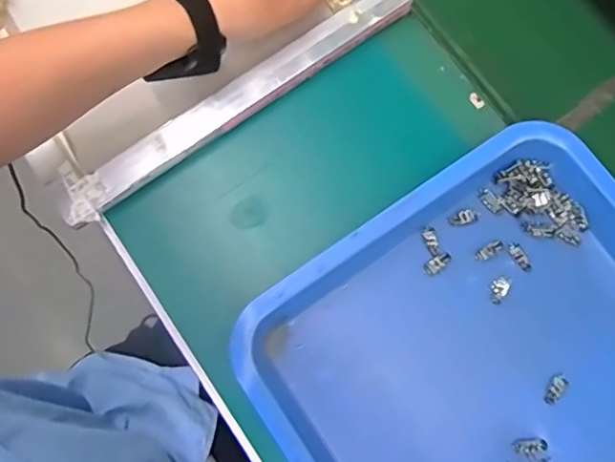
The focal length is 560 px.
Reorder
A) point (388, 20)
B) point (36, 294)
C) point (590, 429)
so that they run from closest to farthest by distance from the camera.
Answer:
point (590, 429) → point (388, 20) → point (36, 294)

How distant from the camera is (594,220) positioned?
0.484 m

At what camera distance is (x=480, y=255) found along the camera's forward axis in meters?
0.479

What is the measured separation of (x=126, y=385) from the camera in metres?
0.577

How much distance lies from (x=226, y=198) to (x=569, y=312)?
0.307 meters

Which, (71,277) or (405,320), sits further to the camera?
(71,277)

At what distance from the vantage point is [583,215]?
1.593 feet

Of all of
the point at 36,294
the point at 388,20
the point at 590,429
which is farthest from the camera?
the point at 36,294

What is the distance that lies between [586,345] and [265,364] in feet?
0.860

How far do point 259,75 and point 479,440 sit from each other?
0.358m

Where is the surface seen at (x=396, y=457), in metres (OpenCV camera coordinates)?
(0.071, 0.181, 0.449)

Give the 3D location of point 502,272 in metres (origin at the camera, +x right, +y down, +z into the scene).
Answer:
(0.165, 0.035, 0.476)

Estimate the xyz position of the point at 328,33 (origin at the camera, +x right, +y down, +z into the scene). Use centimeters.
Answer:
(1.9, -17.9, 51.1)

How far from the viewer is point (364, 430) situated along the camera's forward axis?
0.456 metres

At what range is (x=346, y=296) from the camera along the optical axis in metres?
0.478

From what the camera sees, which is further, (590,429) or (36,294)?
(36,294)

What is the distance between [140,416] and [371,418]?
0.812 ft

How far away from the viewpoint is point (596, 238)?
48.4 centimetres

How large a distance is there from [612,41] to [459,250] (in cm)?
25.7

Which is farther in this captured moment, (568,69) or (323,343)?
(568,69)

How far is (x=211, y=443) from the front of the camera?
0.571m

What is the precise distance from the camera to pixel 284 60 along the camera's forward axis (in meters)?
0.506

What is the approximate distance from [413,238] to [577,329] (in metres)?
0.151
